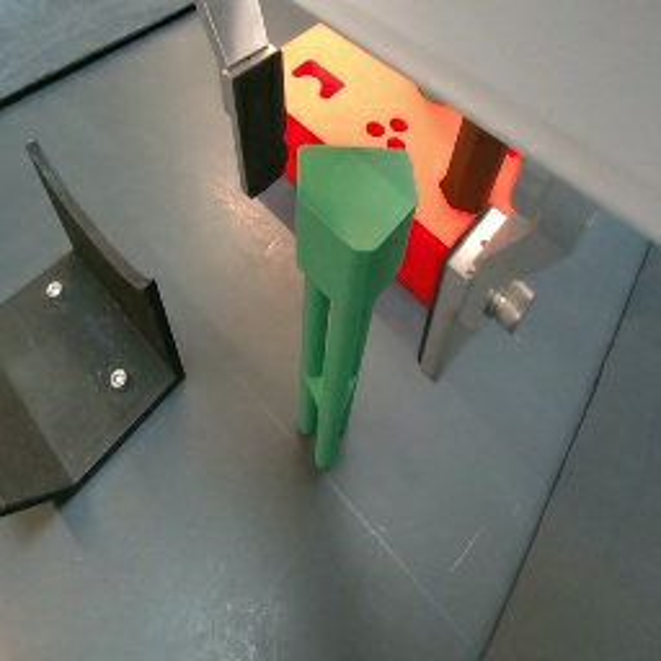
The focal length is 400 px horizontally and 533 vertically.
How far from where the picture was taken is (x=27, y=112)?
0.364 metres

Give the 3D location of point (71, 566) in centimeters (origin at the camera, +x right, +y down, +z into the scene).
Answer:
(-13.4, 9.4, 21.1)

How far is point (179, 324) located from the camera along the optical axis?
0.280 m

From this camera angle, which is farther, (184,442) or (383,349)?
(383,349)

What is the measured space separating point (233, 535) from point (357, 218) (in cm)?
16.1

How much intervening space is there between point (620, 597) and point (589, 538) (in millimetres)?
28

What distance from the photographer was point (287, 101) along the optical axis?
0.315 metres

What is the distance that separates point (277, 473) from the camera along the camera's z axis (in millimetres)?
241

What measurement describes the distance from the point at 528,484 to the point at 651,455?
0.212 feet

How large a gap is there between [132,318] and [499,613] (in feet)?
0.833

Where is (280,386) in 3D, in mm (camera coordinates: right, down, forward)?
(-28, 27, 265)

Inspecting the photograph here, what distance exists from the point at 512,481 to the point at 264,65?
0.225 meters

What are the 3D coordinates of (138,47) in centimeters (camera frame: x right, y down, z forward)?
(-19.5, -22.4, 42.1)

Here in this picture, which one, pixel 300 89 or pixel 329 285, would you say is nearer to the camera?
pixel 329 285

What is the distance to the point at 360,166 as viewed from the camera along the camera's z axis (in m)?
0.135

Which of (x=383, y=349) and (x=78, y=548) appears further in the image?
(x=383, y=349)

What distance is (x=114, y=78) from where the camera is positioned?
39.5cm

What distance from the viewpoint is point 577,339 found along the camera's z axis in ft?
0.982

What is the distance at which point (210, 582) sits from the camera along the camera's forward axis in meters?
0.213

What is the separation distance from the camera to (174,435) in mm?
246

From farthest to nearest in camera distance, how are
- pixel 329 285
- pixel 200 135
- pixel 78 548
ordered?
pixel 200 135
pixel 78 548
pixel 329 285

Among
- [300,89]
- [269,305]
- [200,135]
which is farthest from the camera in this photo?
[200,135]

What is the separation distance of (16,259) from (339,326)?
274mm
